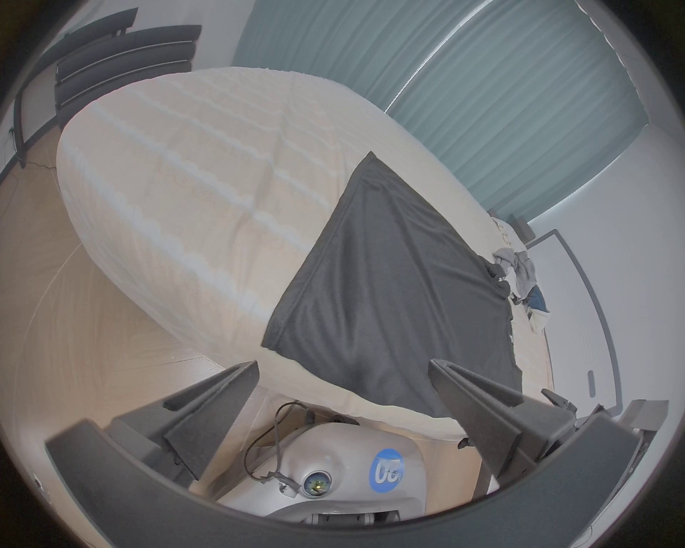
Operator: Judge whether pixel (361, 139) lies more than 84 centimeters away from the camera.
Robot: no
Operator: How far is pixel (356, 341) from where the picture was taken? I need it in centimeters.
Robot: Approximately 16.0 centimeters.
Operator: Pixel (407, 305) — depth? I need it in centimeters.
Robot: I'd say 21.0 centimeters.
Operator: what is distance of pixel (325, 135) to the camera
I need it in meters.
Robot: Depth: 0.314 meters.
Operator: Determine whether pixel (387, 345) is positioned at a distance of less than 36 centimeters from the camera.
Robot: yes
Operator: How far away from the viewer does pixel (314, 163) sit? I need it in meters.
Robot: Close to 0.252 meters.
